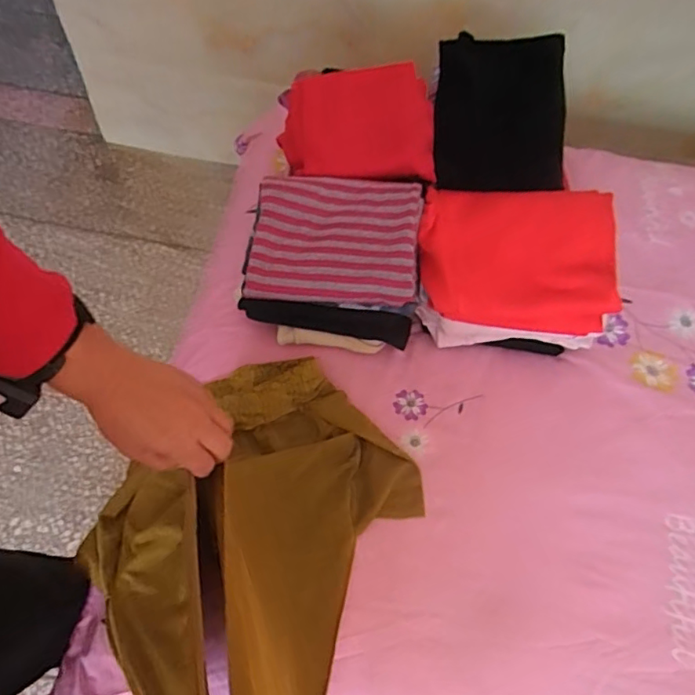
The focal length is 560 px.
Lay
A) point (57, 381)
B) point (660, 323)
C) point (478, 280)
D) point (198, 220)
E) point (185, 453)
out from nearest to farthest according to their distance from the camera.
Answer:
point (57, 381) → point (185, 453) → point (478, 280) → point (660, 323) → point (198, 220)

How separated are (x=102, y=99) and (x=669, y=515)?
1.570 meters

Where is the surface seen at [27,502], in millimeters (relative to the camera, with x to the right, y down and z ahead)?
(-654, 317, 1148)

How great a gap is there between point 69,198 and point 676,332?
4.693 ft

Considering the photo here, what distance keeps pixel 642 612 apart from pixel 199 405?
55.6 cm

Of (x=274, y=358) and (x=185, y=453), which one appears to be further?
(x=274, y=358)

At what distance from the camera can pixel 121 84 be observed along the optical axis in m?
1.420

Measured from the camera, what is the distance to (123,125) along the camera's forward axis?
5.011ft

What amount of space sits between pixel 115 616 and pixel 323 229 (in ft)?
1.673

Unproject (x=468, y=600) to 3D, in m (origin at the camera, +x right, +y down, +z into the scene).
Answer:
(0.141, 0.294, 0.651)

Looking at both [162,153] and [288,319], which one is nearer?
[288,319]

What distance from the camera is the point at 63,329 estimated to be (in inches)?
15.41

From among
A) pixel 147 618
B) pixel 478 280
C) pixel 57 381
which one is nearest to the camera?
pixel 57 381

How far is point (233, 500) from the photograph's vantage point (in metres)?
0.633

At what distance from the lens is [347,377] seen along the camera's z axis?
2.457 ft

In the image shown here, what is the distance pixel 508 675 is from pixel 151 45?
4.575ft

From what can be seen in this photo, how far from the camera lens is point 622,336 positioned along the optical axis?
2.663ft

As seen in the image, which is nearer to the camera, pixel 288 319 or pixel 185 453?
pixel 185 453

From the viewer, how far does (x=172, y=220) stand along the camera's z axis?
147.7cm

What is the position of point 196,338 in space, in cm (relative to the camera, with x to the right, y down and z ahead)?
(-21.6, -1.3, 80.0)

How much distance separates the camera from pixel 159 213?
4.868ft

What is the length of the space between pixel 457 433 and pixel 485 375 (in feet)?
0.313

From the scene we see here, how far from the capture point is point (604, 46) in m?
1.150
